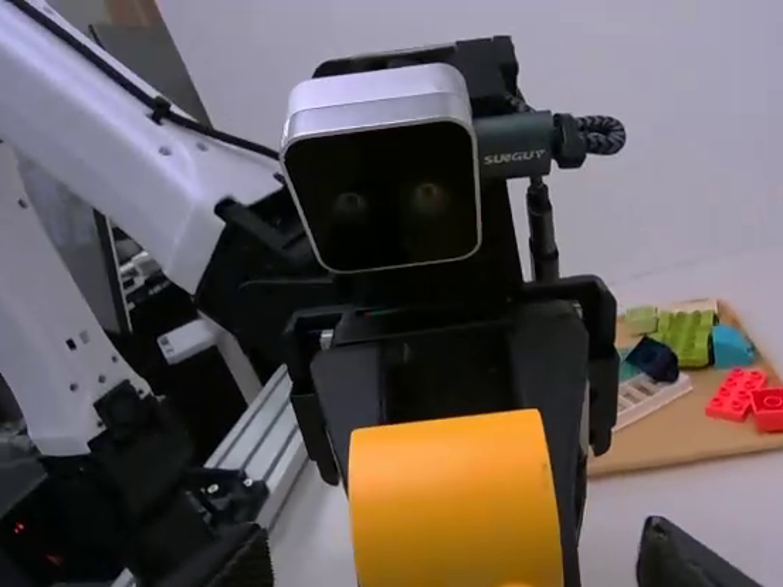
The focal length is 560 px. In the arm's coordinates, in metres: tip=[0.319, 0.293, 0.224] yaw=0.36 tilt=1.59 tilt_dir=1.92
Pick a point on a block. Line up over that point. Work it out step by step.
Block: pixel (453, 498)
Where the gripper would land: (452, 550)
Offset right in the picture: about 0.004 m
Offset up in the picture: about -0.004 m
Picture right, in the arm's axes = (cos(yaw), sin(yaw)) = (cos(0.36), sin(0.36)) = (0.936, 0.352)
Picture up, in the arm's axes = (-sin(yaw), cos(yaw)) = (-0.352, 0.936)
Move = offset right * picture right + offset up * picture up = 0.004 * (0.936, 0.352) + (-0.004) * (-0.352, 0.936) = (0.005, -0.002) m
Target = tip + move = (0.319, 0.293) + (0.005, -0.002) = (0.324, 0.291) m
Distance to move = sqrt(0.005^2 + (-0.002)^2) = 0.005 m
Lined up before moving (within 0.02 m)? 0.005 < 0.02, so yes
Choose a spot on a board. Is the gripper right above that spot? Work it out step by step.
Board: pixel (674, 444)
Where the gripper would land: (452, 550)
Offset right in the picture: about 0.124 m
Offset up in the picture: about 0.324 m
Picture right, in the arm's axes = (cos(yaw), sin(yaw)) = (cos(0.36), sin(0.36)) = (0.936, 0.352)
Picture up, in the arm's axes = (-sin(yaw), cos(yaw)) = (-0.352, 0.936)
Move = offset right * picture right + offset up * picture up = 0.124 * (0.936, 0.352) + 0.324 * (-0.352, 0.936) = (0.002, 0.347) m
Target = tip + move = (0.319, 0.293) + (0.002, 0.347) = (0.321, 0.640) m
Distance to move = sqrt(0.002^2 + 0.347^2) = 0.347 m
Lined up (within 0.02 m)? 0.347 >= 0.02, so no
